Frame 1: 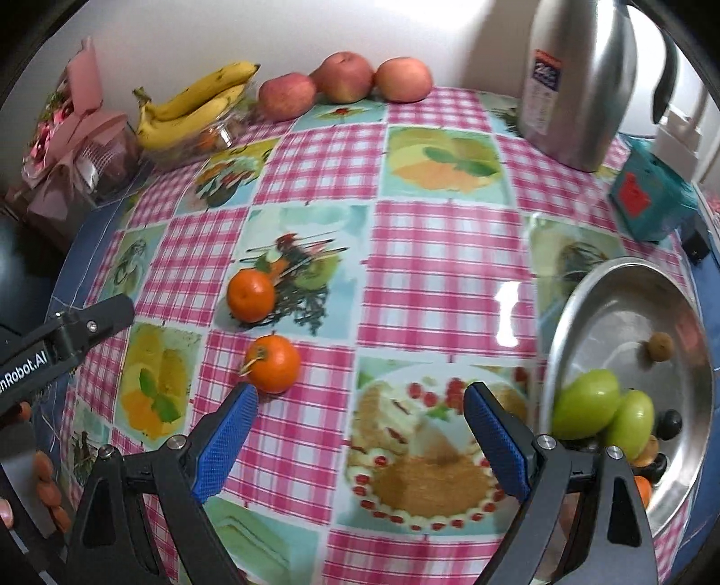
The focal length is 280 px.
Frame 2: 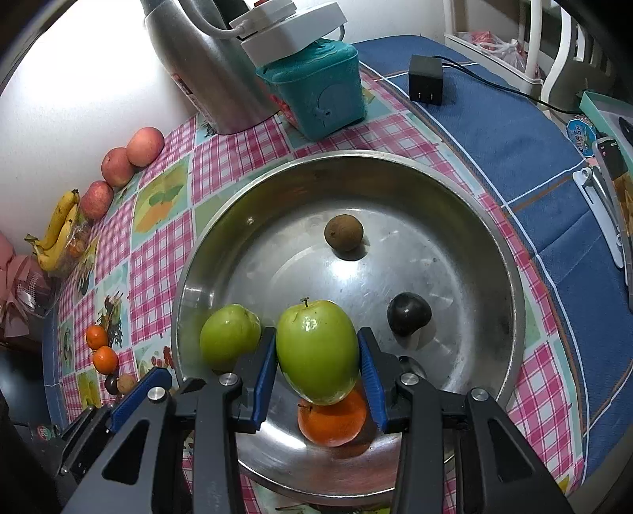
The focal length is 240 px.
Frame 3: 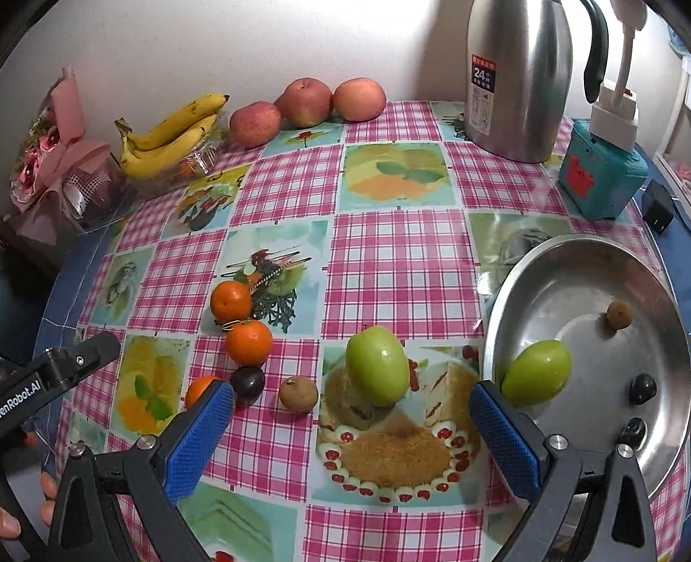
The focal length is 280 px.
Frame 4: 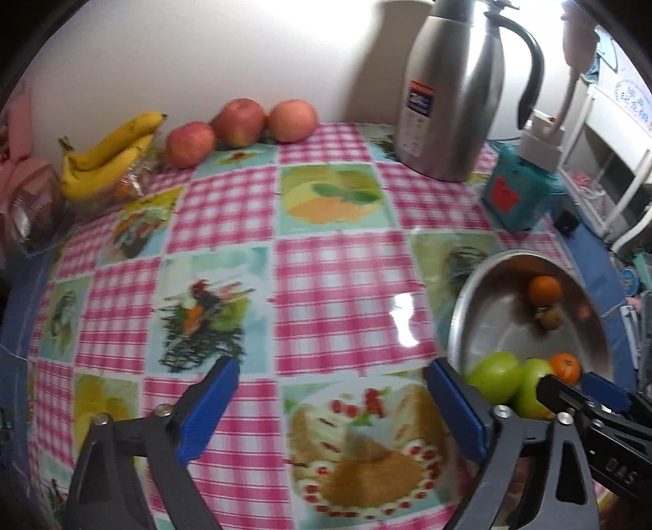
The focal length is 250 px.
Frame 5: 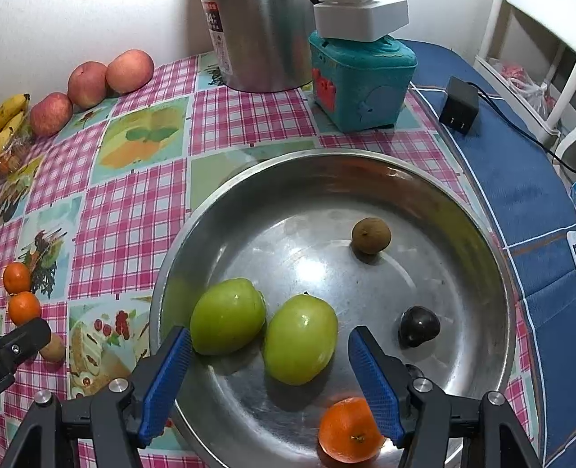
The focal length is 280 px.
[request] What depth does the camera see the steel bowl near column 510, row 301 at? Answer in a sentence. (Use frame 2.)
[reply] The range from the camera to the steel bowl near column 510, row 301 is 100 mm.
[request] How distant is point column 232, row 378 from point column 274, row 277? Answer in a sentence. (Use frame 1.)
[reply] Point column 274, row 277 and point column 232, row 378 are 83 mm apart.
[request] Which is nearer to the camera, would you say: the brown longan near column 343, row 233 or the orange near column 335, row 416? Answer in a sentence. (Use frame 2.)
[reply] Of the brown longan near column 343, row 233 and the orange near column 335, row 416, nearest the camera position is the orange.
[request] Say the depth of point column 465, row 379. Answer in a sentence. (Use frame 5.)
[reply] Relative to the camera, point column 465, row 379 sits at a depth of 135 mm.
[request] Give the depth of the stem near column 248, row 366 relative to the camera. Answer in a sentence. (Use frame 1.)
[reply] From where the picture was taken, the stem near column 248, row 366 is about 150 mm away.
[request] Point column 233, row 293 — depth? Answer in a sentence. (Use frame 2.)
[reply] The depth of point column 233, row 293 is 183 mm.
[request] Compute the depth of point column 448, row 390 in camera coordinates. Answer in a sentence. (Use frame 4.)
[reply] The image puts point column 448, row 390 at a depth of 86 mm.
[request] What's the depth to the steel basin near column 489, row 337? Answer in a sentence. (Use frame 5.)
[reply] Relative to the camera, the steel basin near column 489, row 337 sits at a depth of 137 mm.
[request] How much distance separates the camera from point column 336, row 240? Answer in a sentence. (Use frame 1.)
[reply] The camera depth at point column 336, row 240 is 208 mm.
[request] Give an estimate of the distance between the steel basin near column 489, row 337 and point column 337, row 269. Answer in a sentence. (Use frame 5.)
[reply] Measured point to point, the steel basin near column 489, row 337 and point column 337, row 269 are 119 mm apart.
